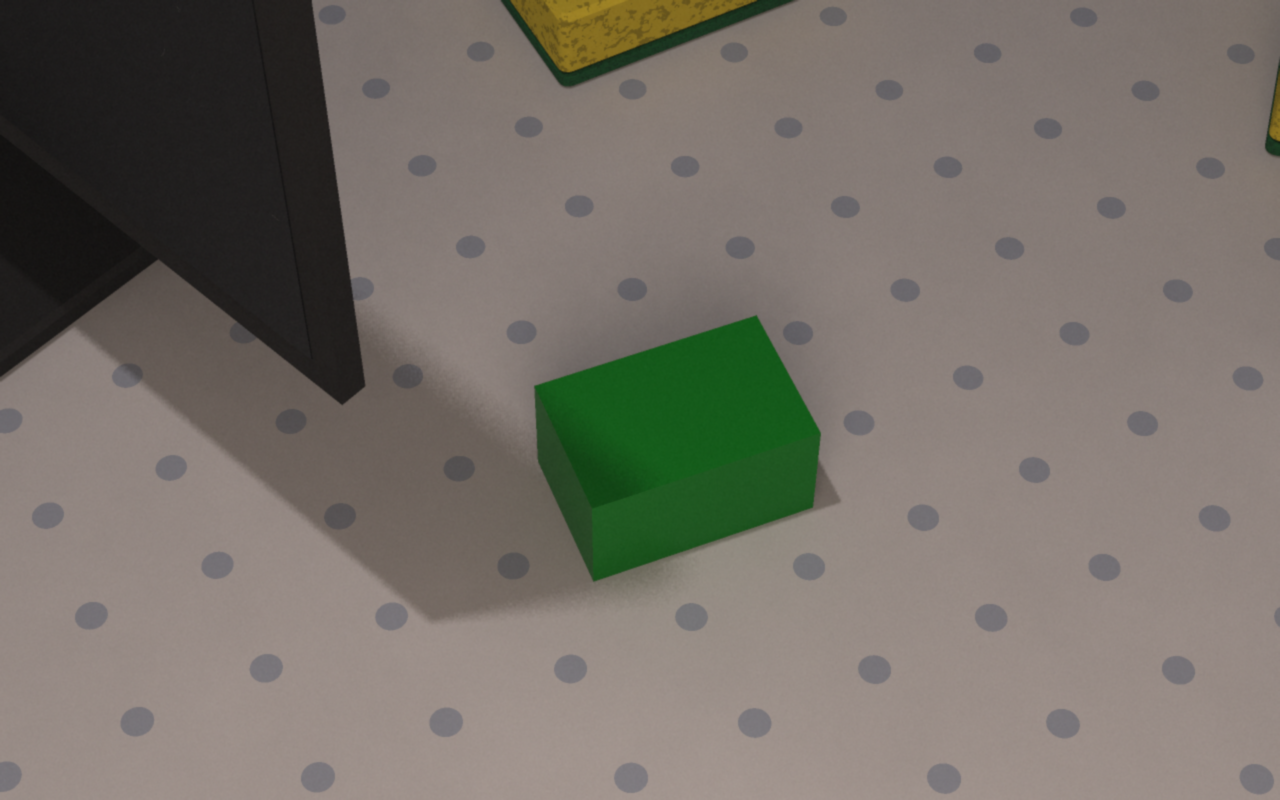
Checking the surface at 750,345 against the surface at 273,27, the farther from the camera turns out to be the surface at 750,345.
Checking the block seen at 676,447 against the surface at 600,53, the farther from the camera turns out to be the surface at 600,53.
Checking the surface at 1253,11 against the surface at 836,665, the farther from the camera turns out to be the surface at 1253,11.
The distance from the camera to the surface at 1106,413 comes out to 75.8 cm.
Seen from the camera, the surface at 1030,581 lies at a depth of 72.3 cm.
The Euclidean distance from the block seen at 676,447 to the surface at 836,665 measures 7.6 cm.
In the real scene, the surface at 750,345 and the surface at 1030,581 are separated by 10.5 cm, point to point.
